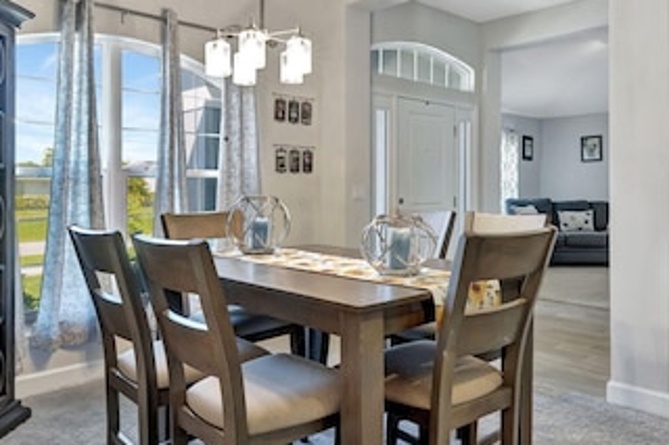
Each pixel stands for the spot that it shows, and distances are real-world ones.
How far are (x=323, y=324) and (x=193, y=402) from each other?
40 centimetres

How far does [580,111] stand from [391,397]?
9.40m

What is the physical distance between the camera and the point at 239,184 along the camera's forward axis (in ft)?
12.8

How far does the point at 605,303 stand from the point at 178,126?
415cm

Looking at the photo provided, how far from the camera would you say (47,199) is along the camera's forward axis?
3355mm

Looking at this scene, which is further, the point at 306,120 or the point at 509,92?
the point at 509,92

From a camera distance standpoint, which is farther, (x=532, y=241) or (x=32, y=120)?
(x=32, y=120)

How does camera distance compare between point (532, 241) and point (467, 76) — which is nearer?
point (532, 241)

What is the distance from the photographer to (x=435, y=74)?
563cm

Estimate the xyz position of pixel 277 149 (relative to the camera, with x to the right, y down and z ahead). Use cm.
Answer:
(-39, -52, 425)

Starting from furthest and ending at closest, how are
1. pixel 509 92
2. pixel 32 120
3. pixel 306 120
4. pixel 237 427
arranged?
pixel 509 92
pixel 306 120
pixel 32 120
pixel 237 427

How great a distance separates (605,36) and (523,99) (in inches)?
127

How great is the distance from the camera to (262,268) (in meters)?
2.10

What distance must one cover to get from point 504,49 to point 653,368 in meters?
3.92

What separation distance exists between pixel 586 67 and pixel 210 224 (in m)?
7.11

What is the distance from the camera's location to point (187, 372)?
1798 mm

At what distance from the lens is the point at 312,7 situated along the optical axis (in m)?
4.45

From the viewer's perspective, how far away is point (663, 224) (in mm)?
2743

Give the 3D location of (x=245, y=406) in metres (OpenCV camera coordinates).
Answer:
(-0.21, 0.44, 1.47)

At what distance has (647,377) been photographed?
284cm

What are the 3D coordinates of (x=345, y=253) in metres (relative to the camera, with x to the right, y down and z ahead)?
(0.06, 0.13, 2.57)

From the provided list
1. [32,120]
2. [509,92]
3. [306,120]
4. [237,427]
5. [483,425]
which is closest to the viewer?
[237,427]

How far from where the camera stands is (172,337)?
1583 mm
